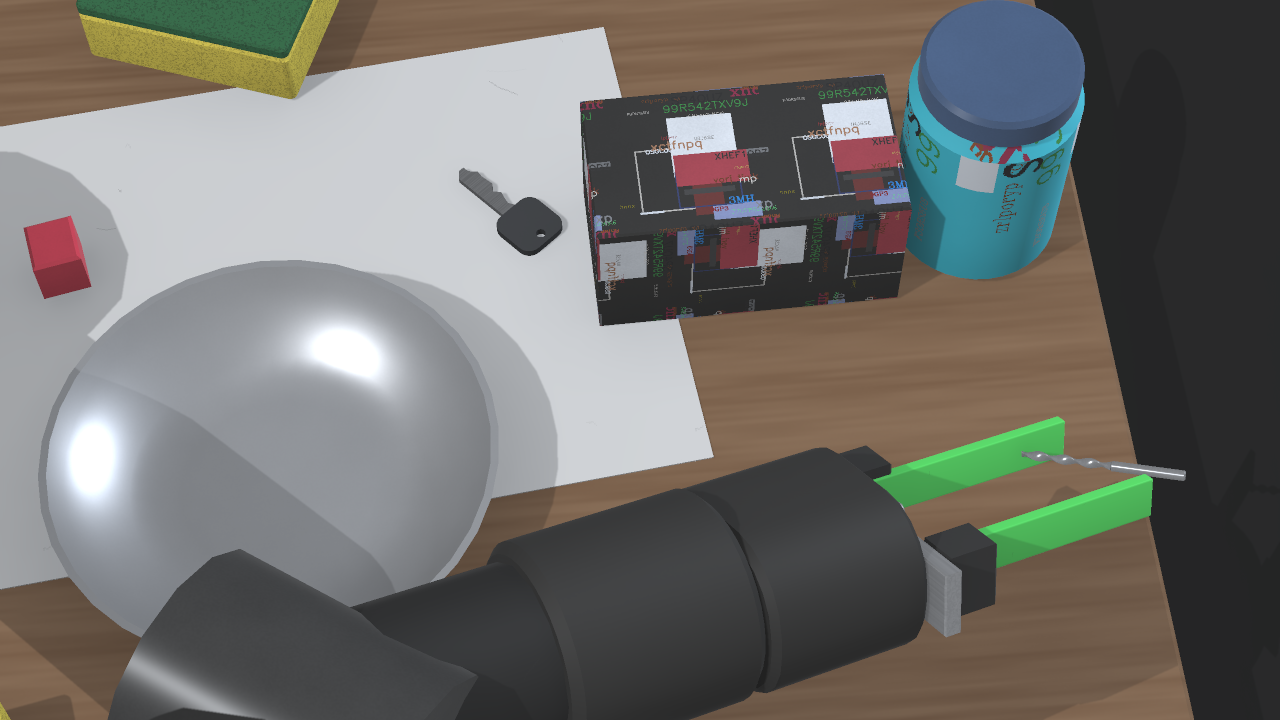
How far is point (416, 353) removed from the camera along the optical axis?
931 millimetres

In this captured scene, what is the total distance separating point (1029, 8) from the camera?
0.909 meters

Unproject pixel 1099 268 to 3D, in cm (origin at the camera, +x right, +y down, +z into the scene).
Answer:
(22.1, -4.4, 114.1)

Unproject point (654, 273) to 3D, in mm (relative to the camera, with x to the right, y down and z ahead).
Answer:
(6, -34, 929)

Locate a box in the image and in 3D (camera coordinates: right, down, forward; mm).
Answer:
(743, 199), at (40, -62, 913)

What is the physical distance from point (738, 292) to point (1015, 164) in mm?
124

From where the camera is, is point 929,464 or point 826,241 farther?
point 826,241

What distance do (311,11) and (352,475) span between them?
0.708ft

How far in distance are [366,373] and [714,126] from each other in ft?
0.554

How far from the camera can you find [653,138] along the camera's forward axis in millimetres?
928

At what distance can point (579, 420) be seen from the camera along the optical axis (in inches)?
36.88

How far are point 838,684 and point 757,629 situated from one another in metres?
0.207

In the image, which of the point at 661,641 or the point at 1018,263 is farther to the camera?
the point at 1018,263

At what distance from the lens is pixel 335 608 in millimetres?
654

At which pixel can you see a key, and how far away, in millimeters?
(517, 216), 983 millimeters

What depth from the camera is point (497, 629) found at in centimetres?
65.7

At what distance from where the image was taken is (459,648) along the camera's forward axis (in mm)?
651

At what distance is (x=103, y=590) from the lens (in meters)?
0.870

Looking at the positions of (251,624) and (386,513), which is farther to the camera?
(386,513)
